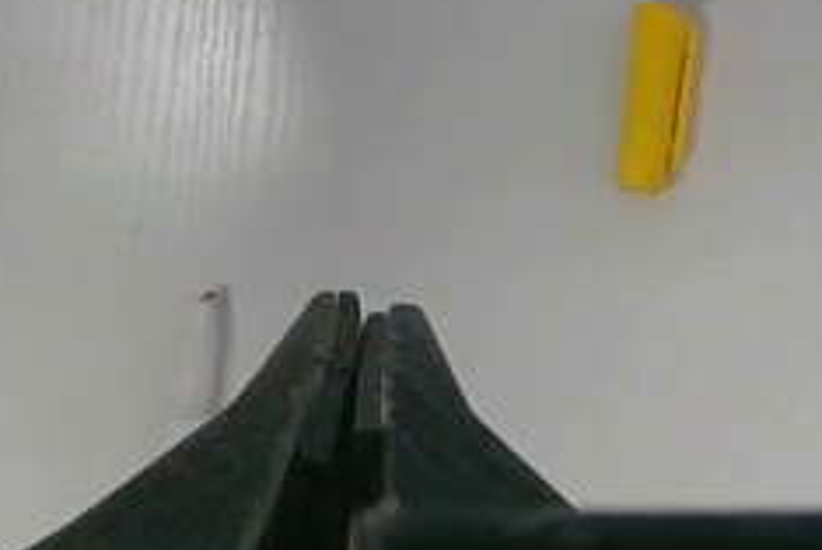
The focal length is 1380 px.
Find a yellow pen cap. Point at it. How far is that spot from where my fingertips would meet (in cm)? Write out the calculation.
Where the fingertips would meet: at (393, 317), depth ≈ 14.9 cm
Yellow pen cap: at (662, 33), depth ≈ 30.4 cm
Ahead = object depth − fingertip depth = 30.4 − 14.9 = 15.5 cm
Right of the fingertips ≈ 5.6 cm
Down from the fingertips ≈ -4.5 cm
Total distance = √(ahead² + right² + down²) = √(15.5² + 5.6² + (-4.5)²) = 17.1 cm
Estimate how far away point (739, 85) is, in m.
0.302
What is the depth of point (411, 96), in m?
0.332
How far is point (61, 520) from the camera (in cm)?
35.2
